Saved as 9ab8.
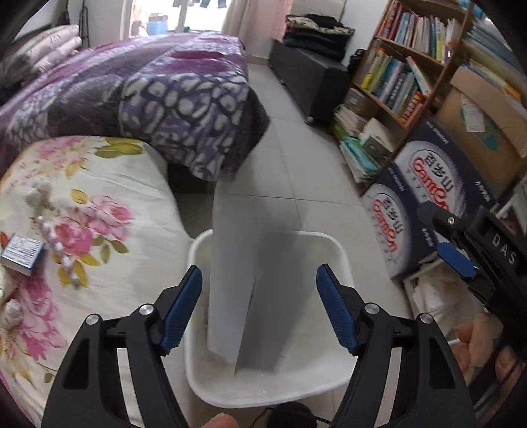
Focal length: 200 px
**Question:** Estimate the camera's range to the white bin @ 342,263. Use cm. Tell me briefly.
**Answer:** Roughly 28.4 centimeters from the viewpoint.

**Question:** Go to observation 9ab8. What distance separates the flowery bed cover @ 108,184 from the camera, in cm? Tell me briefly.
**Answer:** Maybe 26.1 centimeters.

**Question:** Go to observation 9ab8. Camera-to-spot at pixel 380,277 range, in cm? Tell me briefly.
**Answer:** Somewhere near 60.5 centimeters.

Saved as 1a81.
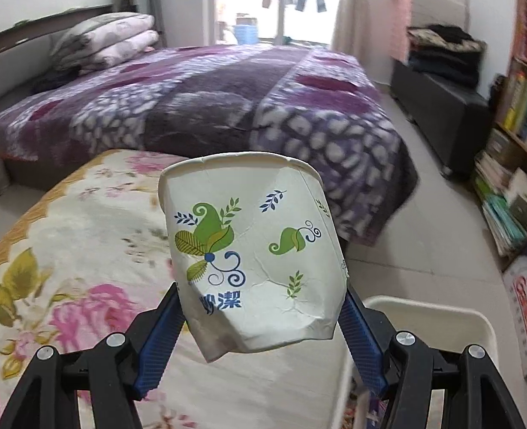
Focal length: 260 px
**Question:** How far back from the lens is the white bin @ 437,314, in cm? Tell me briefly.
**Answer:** It's roughly 27.1 centimeters from the lens.

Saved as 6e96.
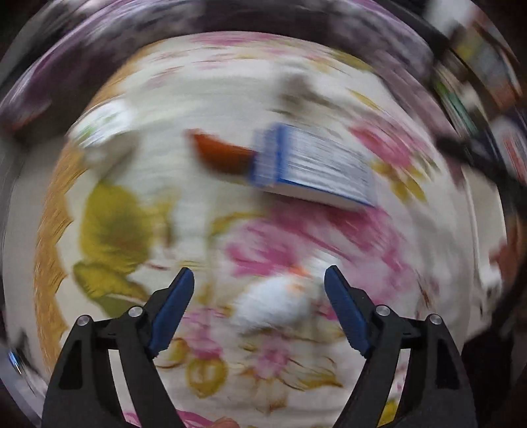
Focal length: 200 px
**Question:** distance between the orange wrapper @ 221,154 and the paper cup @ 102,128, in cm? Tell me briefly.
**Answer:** roughly 13.6 centimeters

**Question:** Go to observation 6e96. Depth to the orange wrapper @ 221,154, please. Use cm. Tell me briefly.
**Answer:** Roughly 16.1 centimeters from the viewpoint.

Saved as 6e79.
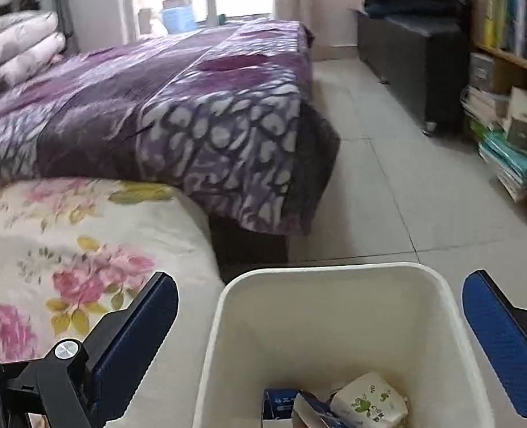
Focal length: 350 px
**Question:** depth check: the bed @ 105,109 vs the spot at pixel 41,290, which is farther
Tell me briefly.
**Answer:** The bed @ 105,109 is the more distant one.

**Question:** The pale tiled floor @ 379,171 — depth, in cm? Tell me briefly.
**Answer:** It's 100.5 centimeters away.

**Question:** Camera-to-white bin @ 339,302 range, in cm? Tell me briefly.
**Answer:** About 36.2 centimeters from the camera.

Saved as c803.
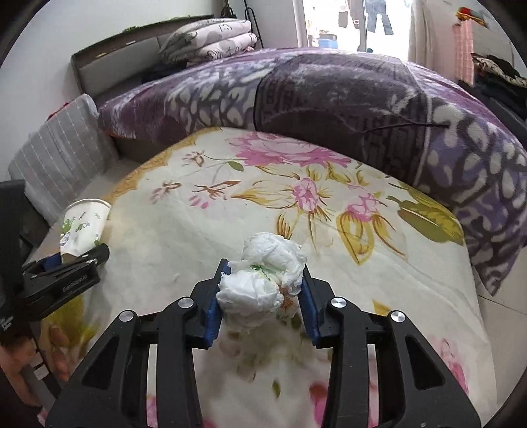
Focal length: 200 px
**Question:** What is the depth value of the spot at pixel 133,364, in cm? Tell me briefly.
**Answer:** Around 4.2 centimeters.

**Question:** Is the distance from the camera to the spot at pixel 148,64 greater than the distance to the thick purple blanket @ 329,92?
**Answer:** Yes.

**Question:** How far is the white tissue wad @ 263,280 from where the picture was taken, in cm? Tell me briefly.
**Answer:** Approximately 9.4 centimeters.

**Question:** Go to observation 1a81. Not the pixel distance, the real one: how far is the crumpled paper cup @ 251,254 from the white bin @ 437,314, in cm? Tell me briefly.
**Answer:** It's about 31.6 centimeters.

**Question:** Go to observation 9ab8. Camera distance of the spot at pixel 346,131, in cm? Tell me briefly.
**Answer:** Depth: 86.9 centimeters.

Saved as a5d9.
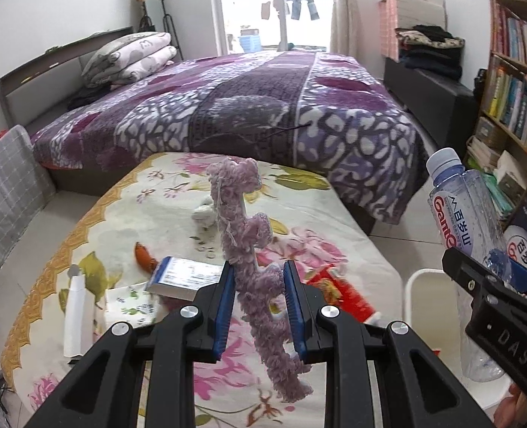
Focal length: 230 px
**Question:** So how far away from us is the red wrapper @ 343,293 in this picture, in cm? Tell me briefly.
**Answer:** The depth is 22.7 centimeters.

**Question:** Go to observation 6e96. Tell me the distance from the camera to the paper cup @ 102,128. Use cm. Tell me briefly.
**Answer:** I'd say 14.5 centimeters.

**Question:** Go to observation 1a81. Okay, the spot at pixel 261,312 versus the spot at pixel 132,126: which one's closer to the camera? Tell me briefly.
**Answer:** The spot at pixel 261,312 is in front.

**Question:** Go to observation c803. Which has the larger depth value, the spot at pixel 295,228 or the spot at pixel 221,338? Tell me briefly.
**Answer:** The spot at pixel 295,228, I'd say.

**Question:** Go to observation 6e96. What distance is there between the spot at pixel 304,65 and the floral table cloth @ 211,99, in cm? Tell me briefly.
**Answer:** ~11.1 centimeters

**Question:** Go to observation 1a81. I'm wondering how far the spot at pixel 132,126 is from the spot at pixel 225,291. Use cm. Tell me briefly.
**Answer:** Somewhere around 59.6 centimeters.

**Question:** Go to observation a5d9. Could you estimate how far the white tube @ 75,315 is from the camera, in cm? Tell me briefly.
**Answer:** The white tube @ 75,315 sits about 21.4 centimeters away.

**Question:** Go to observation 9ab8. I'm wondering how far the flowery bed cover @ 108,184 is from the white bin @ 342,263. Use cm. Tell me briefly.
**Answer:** Best guess: 39.3 centimeters.

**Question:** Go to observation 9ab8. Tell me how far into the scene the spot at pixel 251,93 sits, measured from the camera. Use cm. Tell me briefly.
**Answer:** 41.2 centimeters or so.

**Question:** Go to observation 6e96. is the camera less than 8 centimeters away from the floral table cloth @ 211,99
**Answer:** No.

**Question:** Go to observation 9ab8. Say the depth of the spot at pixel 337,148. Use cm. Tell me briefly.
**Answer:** Around 101.0 centimeters.

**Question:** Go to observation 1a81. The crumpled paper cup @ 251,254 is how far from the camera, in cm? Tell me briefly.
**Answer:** The crumpled paper cup @ 251,254 sits about 9.0 centimeters away.

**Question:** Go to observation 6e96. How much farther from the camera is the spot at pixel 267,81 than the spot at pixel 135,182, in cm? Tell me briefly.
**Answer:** The spot at pixel 267,81 is 3.3 centimeters farther back.

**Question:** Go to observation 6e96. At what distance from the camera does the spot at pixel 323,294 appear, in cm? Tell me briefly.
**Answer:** 15.2 centimeters, roughly.

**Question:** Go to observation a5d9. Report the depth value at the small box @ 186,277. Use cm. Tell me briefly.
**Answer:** 26.6 centimeters, roughly.

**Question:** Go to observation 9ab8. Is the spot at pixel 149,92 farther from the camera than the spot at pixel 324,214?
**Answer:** No.

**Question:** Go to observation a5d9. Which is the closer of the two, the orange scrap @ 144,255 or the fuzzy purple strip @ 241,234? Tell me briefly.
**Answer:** The fuzzy purple strip, by the look of it.

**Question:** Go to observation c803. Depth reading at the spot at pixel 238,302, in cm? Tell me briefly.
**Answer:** 8.7 centimeters or so.

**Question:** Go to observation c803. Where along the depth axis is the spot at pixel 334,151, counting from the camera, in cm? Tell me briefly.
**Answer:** The depth is 25.1 centimeters.

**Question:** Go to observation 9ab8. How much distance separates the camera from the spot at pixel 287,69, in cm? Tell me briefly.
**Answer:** Roughly 126.4 centimeters from the viewpoint.

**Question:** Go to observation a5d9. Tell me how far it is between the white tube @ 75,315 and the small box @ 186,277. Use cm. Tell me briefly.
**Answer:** Somewhere around 18.1 centimeters.

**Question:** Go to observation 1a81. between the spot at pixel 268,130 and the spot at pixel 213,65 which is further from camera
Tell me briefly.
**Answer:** The spot at pixel 213,65 is further.

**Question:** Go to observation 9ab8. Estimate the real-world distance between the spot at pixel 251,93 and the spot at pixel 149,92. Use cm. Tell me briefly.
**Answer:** My estimate is 23.3 centimeters.

